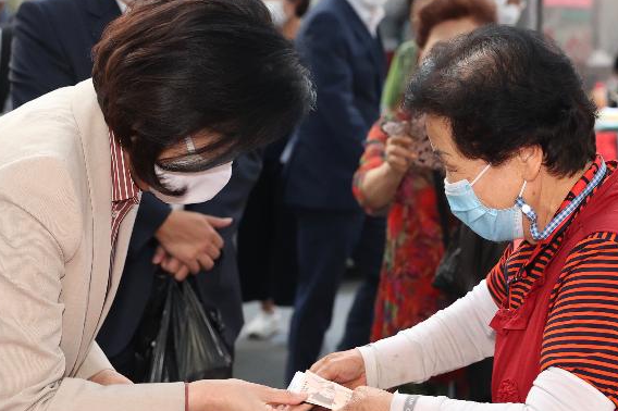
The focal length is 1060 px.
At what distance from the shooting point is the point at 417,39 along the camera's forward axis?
10.7ft

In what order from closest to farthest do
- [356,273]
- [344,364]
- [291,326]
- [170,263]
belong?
1. [344,364]
2. [170,263]
3. [291,326]
4. [356,273]

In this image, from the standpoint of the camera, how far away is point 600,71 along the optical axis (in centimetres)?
936

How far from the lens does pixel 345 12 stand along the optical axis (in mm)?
4399

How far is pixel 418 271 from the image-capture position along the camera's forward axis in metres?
3.02

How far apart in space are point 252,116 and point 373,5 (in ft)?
10.6

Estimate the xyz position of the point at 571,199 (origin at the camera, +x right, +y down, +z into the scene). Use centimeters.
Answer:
(42, -1, 170)

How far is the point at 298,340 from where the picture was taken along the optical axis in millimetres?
4273

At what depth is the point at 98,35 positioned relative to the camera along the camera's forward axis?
2.66m

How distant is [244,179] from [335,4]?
1.75 m

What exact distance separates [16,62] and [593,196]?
1.60m

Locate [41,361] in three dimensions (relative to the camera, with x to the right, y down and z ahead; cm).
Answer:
(-38, 22, 152)

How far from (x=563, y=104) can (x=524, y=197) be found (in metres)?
0.17

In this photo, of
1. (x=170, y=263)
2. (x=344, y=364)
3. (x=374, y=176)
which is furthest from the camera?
(x=374, y=176)

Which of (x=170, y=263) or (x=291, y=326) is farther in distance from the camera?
(x=291, y=326)

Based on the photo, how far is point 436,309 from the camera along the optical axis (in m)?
3.03

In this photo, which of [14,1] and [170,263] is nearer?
[170,263]

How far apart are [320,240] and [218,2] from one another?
2757 mm

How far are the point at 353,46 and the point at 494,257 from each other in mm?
1954

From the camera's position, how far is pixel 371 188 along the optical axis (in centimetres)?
308

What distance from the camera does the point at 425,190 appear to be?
9.84 feet

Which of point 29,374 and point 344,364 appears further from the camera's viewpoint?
point 344,364

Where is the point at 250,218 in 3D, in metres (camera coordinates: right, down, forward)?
(-0.24, 0.05, 4.46)
